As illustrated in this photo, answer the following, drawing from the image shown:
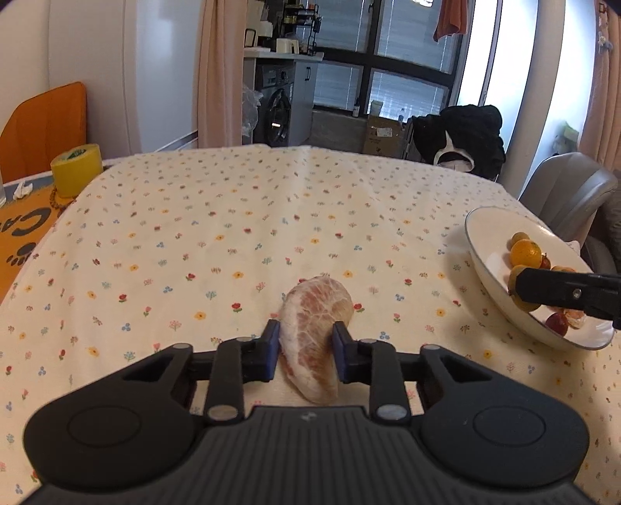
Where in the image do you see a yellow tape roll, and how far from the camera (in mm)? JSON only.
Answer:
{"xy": [76, 169], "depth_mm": 275}

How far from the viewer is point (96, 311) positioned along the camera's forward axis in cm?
15.8

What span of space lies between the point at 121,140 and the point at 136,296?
0.798 m

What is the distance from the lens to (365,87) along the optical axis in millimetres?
2311

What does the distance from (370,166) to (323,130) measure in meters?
2.429

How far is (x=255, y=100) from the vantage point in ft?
4.081

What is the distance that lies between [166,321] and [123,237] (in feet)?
0.385

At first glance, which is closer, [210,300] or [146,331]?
[146,331]

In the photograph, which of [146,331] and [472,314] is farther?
[472,314]

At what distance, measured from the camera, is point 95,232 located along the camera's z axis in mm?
212

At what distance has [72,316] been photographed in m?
0.143

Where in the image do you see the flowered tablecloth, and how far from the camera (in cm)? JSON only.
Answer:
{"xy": [233, 218], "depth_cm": 27.2}

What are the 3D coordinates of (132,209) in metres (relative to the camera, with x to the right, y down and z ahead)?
(-0.188, -0.054, 0.267)

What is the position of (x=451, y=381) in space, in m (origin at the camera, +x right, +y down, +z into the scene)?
(0.040, 0.034, 0.068)

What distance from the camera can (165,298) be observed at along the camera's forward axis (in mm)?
185

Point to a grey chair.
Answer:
(563,190)

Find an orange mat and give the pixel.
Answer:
(23,225)

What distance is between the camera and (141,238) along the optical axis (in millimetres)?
232

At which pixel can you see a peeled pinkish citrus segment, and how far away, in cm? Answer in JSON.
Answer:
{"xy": [314, 311], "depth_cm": 15.7}

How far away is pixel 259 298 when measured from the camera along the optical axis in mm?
197

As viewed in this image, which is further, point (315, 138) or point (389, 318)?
point (315, 138)

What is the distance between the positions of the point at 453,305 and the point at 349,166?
0.838ft
